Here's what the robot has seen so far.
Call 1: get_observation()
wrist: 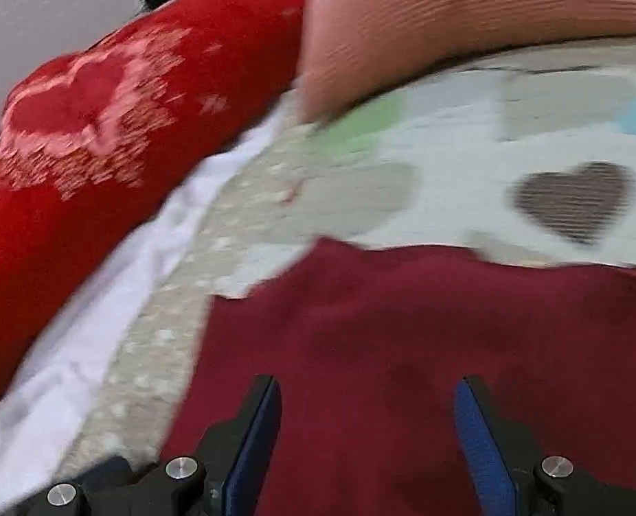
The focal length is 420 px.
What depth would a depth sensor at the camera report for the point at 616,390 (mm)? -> ~130 millimetres
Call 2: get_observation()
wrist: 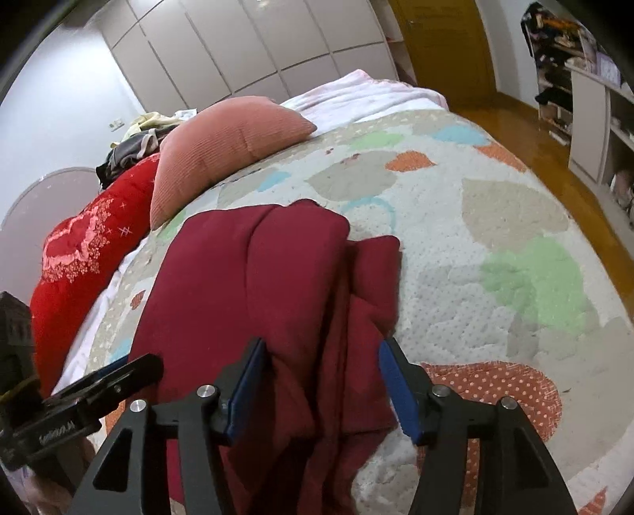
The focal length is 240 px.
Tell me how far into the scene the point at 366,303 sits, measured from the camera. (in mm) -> ~148 millimetres
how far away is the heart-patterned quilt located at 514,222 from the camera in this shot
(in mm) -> ~157 millimetres
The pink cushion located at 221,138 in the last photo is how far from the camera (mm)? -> ~408 millimetres
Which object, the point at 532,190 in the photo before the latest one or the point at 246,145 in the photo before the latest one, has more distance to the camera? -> the point at 246,145 in the photo before the latest one
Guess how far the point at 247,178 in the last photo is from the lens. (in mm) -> ~421 millimetres
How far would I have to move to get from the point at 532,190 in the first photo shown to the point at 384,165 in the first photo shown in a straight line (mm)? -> ~126 millimetres
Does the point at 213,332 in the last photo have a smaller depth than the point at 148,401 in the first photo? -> yes
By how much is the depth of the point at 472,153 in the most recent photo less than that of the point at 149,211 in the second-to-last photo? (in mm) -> 235 millimetres
